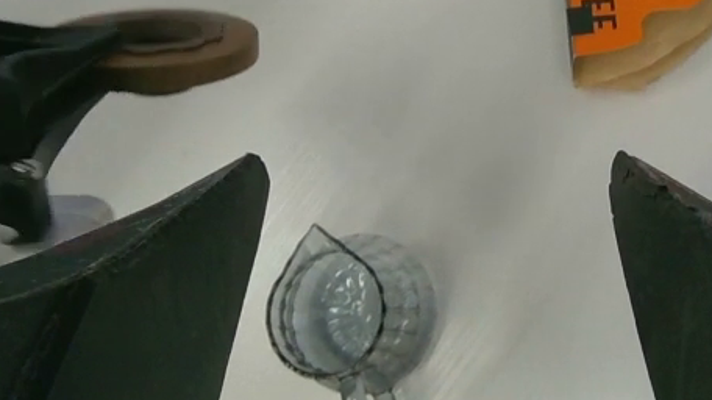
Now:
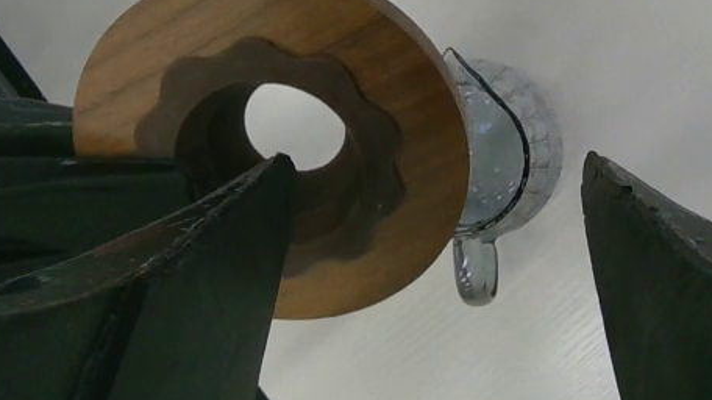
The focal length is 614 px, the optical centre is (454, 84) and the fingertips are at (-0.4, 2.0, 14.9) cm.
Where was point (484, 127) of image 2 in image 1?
[344, 280]
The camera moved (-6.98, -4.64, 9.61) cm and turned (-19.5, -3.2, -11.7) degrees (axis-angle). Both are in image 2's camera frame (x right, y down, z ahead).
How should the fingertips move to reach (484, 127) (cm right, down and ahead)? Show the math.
Match in image 1: (344, 280)
Lens distortion: small
Without the rotation = (344, 280) rotated by (19.5, 3.2, 11.7) degrees = (368, 44)
Disparity in x = 368 - 484 = -116 px
Pixels from centre = 368 - 454 = -86 px
Depth = (focal length · move right - pixels from centre · move ahead) / disparity = (614 · (-6.98) - (-86) · 9.61) / (-116) = (-4285.72 - (-826.46)) / (-116) = -3459.26 / (-116) = 29.8 cm
Right of the camera = (x - centre x) · depth / focal length = (484 - 454) · 29.8 / 614 = 1.5 cm
Down from the camera = (y - centre y) · depth / focal length = (127 - 84) · 29.8 / 614 = 2.1 cm
From the fingertips = (right, down, depth) - fingertips = (1.5, 2.1, 29.8) - (-0.4, 2.0, 14.9) = (1.9, 0.1, 14.9) cm
Between the fingers? no
